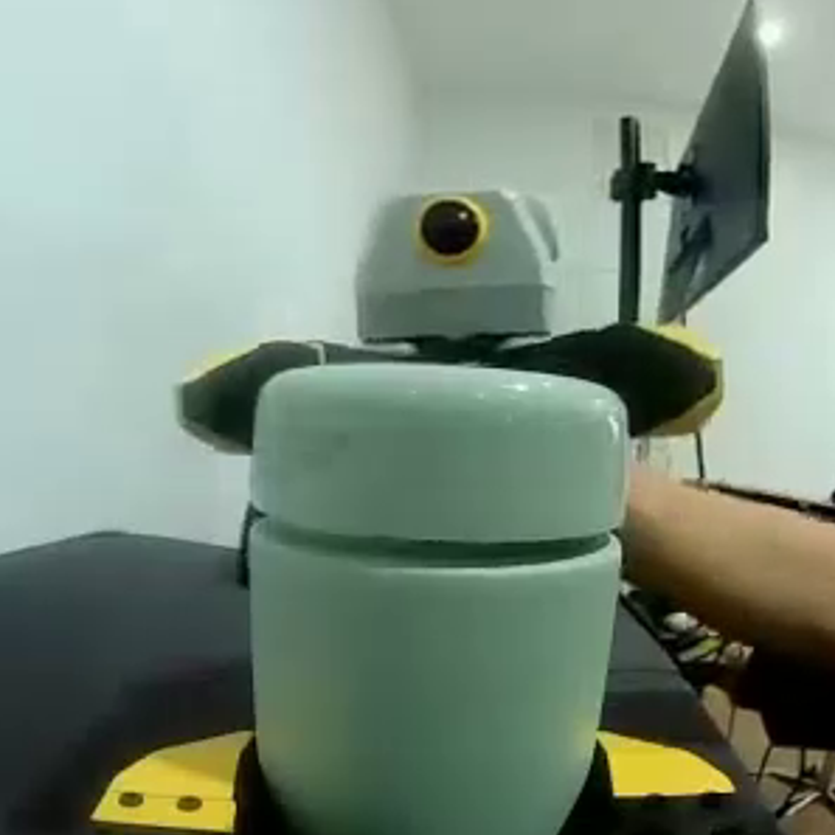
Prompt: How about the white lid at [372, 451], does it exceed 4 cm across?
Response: No

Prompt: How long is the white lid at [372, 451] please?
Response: 5.2 cm end to end.

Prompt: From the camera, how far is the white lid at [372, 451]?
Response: 7.2 cm, roughly.

